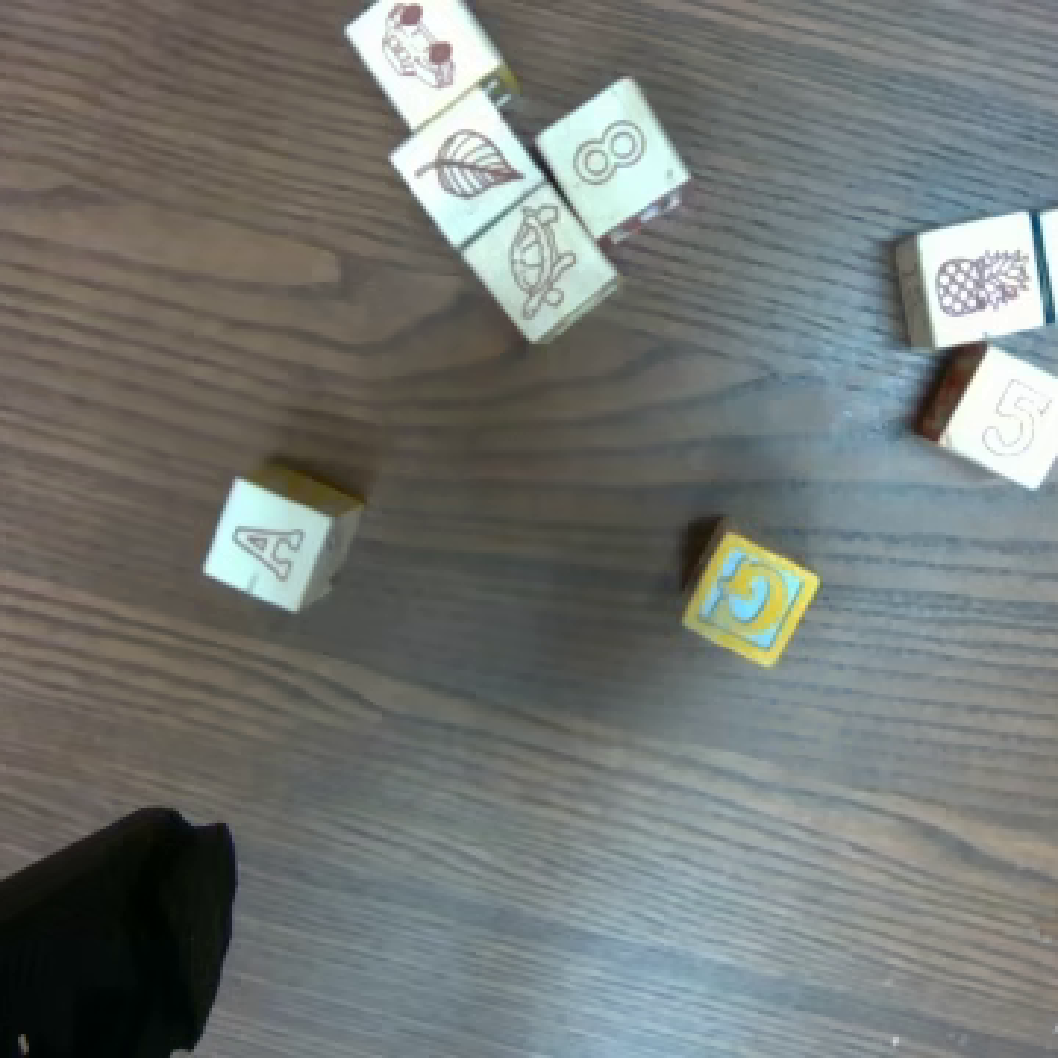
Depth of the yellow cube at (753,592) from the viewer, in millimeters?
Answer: 265 millimeters
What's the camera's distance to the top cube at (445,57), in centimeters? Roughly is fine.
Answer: 24 centimeters
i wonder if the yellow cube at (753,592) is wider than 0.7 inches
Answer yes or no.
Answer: yes
